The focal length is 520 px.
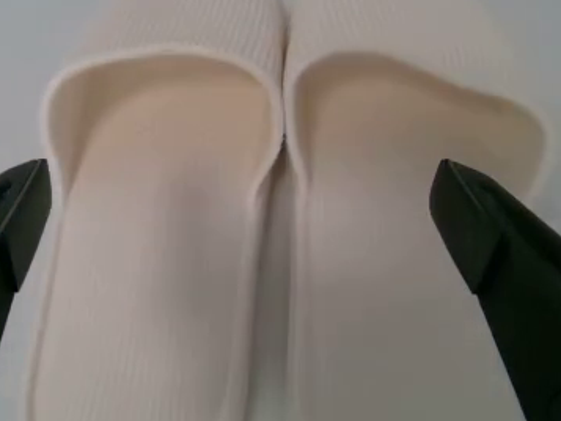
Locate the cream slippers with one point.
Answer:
(370, 219)

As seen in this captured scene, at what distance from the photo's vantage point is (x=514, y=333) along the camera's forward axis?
0.101 m

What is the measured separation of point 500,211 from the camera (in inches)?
4.29

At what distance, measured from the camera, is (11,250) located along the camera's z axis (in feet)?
0.304

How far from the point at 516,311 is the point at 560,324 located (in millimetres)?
13

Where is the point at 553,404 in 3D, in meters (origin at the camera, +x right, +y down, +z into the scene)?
(0.044, 0.031, 0.090)

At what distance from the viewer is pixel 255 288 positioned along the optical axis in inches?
8.10

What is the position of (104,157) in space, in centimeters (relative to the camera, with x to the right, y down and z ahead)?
(-8.1, -2.4, 22.8)

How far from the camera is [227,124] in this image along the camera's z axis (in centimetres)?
24.9

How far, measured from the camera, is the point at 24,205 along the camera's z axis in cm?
10.0

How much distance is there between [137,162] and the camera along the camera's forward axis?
23.1cm

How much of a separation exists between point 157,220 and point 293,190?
2.39 inches

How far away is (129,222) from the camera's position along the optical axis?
0.703 feet
